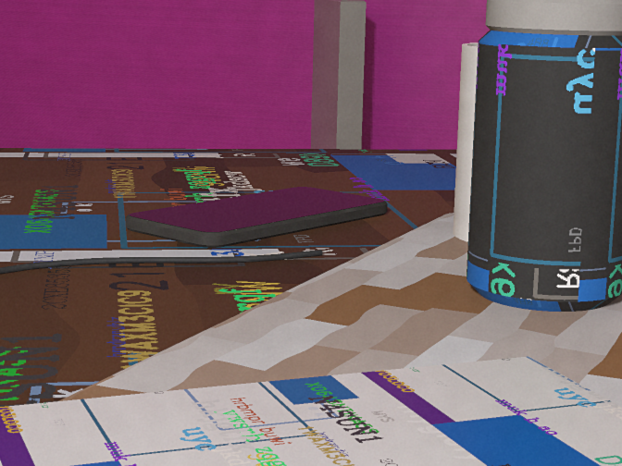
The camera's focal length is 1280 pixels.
How far away from the viewer does the spot at (203, 190) sit? Round it. Don't use digits. Answer: Eighty-five centimetres
How far away from the viewer does the phone at pixel (255, 216) sit? Round it. Don't use digits. Answer: Seventy-two centimetres
How far away from the viewer does the spot at (112, 406) sit? Round it. Don't use digits. Answer: Forty-two centimetres
